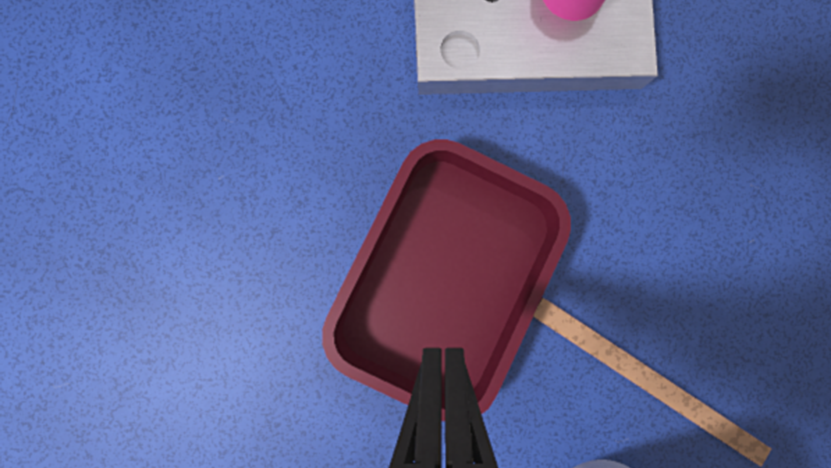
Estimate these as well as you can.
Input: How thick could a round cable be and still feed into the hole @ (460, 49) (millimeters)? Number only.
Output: 20
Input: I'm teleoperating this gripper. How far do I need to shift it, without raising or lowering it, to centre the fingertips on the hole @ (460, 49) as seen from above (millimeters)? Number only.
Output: 138
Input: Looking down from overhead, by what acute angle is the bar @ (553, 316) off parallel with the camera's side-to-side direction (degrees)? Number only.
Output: 34
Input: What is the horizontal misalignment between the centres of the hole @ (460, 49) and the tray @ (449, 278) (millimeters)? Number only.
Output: 114
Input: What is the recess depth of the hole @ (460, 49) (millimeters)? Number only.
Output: 3
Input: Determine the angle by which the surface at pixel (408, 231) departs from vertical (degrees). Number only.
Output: 90
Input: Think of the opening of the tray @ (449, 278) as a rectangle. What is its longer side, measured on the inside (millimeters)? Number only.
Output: 108
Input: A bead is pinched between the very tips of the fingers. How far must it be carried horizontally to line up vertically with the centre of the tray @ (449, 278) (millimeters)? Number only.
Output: 24
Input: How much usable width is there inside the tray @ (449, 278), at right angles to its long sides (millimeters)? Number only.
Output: 75
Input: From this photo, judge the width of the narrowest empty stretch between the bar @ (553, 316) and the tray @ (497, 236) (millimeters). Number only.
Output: 6
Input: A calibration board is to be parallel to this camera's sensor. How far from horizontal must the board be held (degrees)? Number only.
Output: 5
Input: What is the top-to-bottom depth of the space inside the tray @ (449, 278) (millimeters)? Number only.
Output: 20
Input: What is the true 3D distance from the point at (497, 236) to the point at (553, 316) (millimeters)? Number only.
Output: 51
